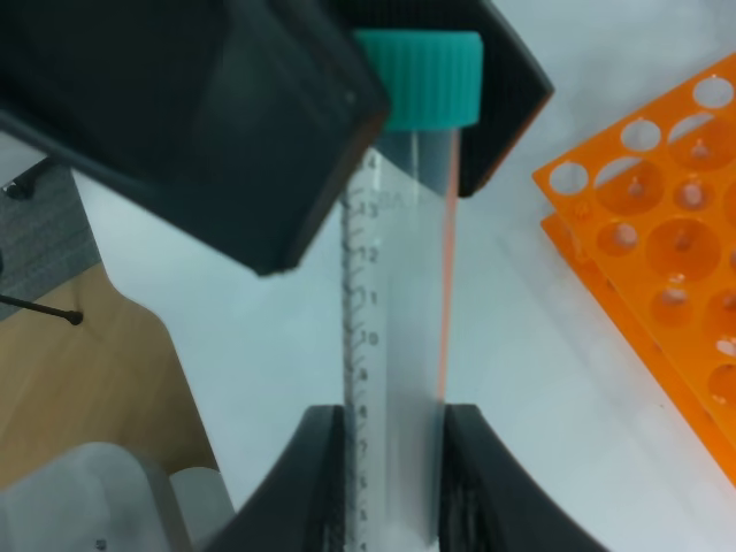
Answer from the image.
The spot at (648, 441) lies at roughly 113 mm from the camera.
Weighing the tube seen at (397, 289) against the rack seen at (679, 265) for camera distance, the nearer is the tube.
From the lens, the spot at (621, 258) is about 282 mm away.
